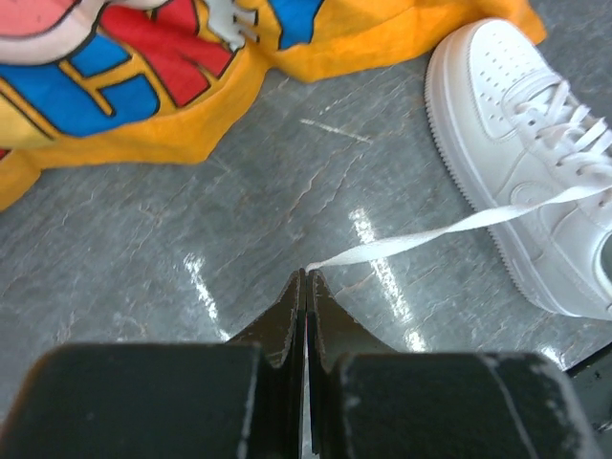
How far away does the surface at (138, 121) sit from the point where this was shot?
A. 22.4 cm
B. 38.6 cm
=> A
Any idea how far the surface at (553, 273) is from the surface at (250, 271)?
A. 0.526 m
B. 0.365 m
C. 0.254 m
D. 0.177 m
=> C
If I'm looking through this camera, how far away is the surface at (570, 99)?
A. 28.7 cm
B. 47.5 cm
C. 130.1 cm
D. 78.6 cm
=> A
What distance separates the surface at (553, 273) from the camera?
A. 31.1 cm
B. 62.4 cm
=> A
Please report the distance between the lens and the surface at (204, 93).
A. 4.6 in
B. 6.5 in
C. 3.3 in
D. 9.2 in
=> D
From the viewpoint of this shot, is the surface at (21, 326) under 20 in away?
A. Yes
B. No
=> A
